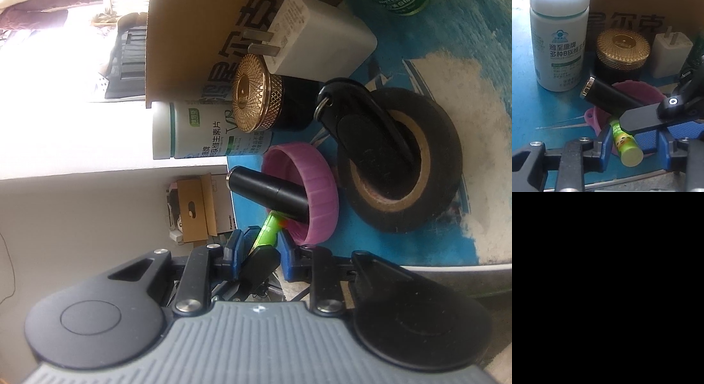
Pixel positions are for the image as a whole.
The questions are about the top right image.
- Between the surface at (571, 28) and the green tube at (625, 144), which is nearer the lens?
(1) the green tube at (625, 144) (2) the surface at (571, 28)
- (1)
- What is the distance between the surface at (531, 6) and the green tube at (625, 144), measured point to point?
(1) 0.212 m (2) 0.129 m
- (2)
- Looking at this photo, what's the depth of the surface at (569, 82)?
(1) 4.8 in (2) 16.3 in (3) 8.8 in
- (3)
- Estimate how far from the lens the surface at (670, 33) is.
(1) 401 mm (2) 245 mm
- (2)
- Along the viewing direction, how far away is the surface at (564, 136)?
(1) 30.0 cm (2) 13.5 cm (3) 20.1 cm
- (3)
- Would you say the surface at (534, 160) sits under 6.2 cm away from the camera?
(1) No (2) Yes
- (1)
